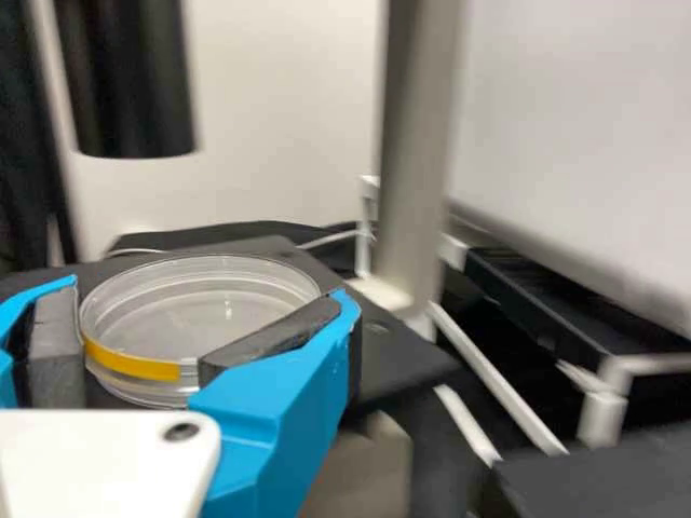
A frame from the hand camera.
From the lens, the point at (267, 97) is about 86 cm away.
Going straight from the point at (571, 247) to the point at (317, 51) covers 69 cm.
From where the picture was taken, the point at (276, 150) is about 90 cm away.
Of the two, the point at (571, 247) and the point at (490, 30), the farther is the point at (490, 30).
The actual distance between the point at (267, 97) and the point at (312, 40) is close to 12 cm.
The point at (317, 51) lies at roughly 86 cm from the camera.
For the point at (82, 27) versus the point at (312, 40), closer to the camera is the point at (82, 27).
Between the point at (276, 150) and the point at (490, 30), the distance is 59 cm.
